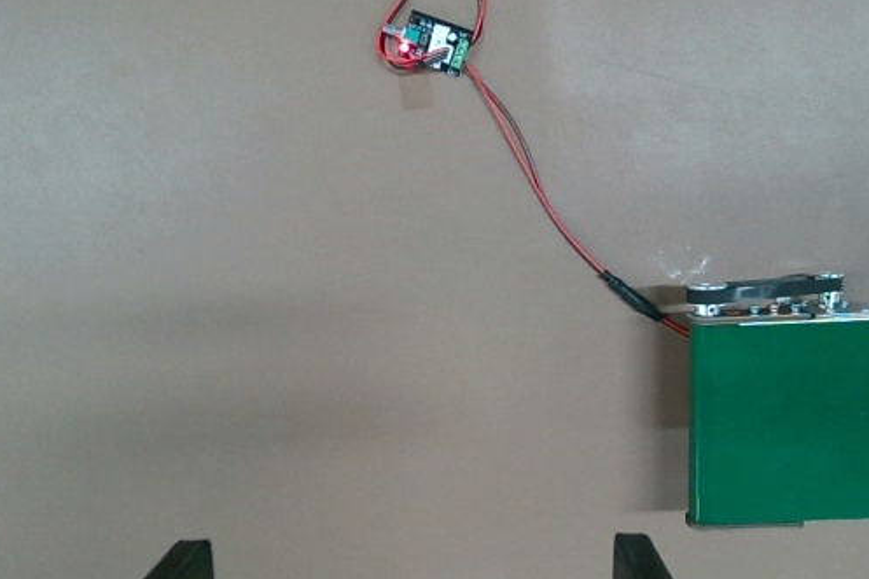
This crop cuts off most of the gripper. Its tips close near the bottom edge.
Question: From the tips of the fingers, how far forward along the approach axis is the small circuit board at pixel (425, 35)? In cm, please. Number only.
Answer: 35.5

